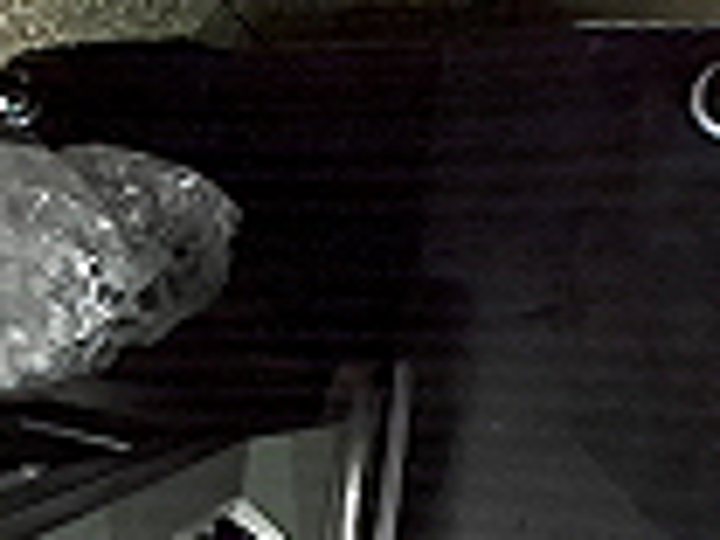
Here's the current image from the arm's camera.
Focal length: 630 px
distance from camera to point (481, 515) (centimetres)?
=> Approximately 36.6 cm.
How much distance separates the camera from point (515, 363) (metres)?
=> 0.379 m from the camera.
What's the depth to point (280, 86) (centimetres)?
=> I'd say 45.8 cm.
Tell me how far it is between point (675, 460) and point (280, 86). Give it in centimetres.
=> My estimate is 34.6 cm.
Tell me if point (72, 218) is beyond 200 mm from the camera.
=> Yes.
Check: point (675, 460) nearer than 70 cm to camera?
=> Yes.
